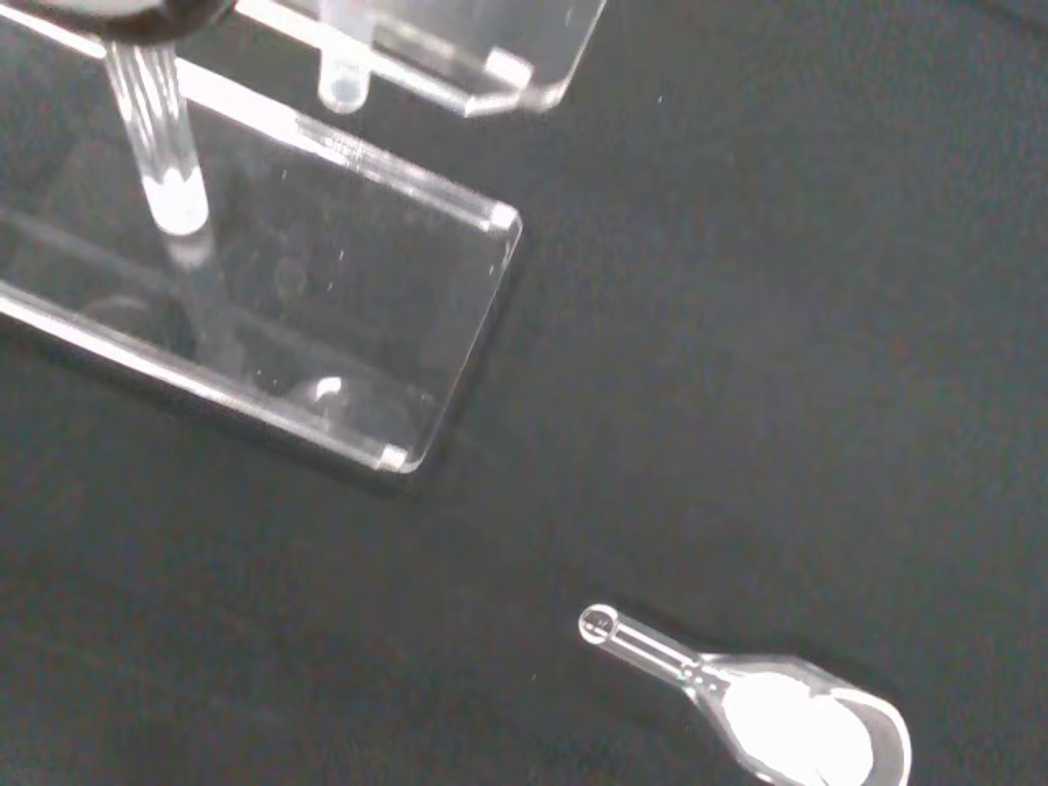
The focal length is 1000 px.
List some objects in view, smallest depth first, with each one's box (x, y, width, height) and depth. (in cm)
1. clear glass test tube: [105, 43, 105, 193], 25.0 cm
2. clear plastic tray: [0, 7, 521, 466], 32.3 cm

